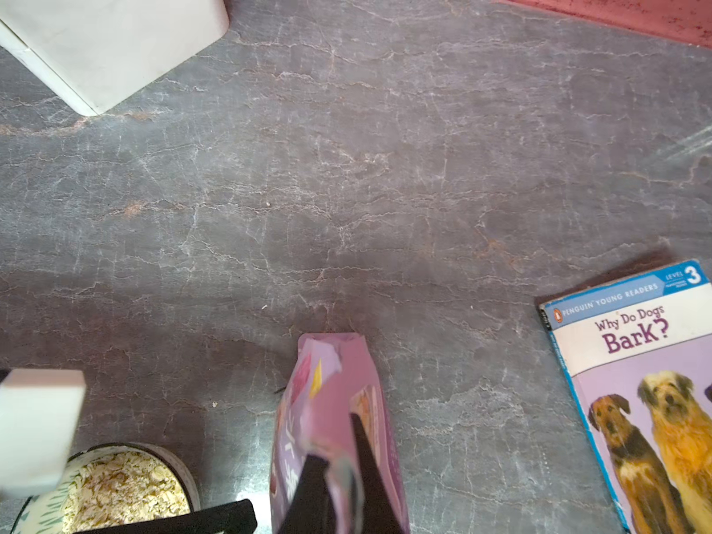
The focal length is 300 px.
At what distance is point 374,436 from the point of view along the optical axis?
0.09 m

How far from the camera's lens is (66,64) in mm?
245

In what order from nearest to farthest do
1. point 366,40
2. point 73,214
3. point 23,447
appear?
point 23,447, point 73,214, point 366,40

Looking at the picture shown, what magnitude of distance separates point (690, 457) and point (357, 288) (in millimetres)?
316

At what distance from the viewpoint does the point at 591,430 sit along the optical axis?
0.28m

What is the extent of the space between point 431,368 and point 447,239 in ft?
0.39

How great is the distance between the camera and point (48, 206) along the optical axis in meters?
0.27

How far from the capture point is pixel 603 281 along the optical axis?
0.32 meters

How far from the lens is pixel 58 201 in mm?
274

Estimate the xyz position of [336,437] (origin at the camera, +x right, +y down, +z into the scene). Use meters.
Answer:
(-0.006, 0.045, 0.086)

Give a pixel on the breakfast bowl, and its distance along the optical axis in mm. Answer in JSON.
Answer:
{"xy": [45, 510], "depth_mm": 187}

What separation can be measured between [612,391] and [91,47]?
554mm

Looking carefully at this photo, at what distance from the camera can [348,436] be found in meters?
0.09

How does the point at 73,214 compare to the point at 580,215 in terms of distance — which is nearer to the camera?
the point at 73,214

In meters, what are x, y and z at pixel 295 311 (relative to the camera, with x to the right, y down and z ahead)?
(-0.058, 0.039, 0.279)

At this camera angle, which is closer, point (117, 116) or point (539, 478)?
point (539, 478)

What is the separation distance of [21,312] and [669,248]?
0.64 metres

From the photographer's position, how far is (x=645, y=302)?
30.0 cm
